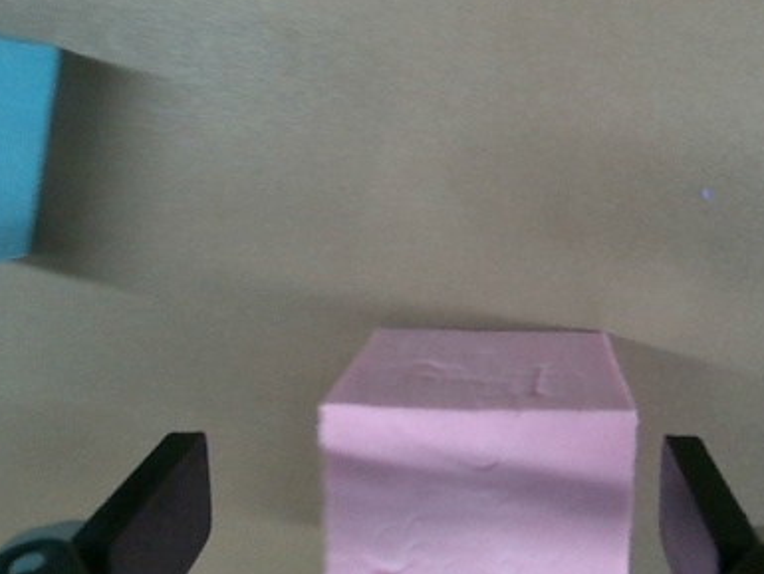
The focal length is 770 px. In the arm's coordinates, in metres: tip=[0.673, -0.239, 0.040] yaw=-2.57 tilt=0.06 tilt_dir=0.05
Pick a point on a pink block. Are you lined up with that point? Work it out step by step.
Pink block: at (477, 495)
Going straight down, the gripper lands at: (434, 478)
Error right in the picture ≈ 0.010 m
Error up in the picture ≈ 0.003 m
Picture right, in the arm's axes = (cos(yaw), sin(yaw)) = (cos(-2.57), sin(-2.57)) = (-0.841, -0.541)
Picture up, in the arm's axes = (-sin(yaw), cos(yaw)) = (0.541, -0.841)
Move = error right × picture right + error up × picture up = 0.010 × (-0.841, -0.541) + 0.003 × (0.541, -0.841) = (-0.007, -0.008) m
Target = tip + move = (0.673, -0.239) + (-0.007, -0.008) = (0.666, -0.247) m
Distance to move = √((-0.007)² + (-0.008)²) = 0.011 m
Lined up (within 0.02 m)? 0.011 < 0.02, so yes
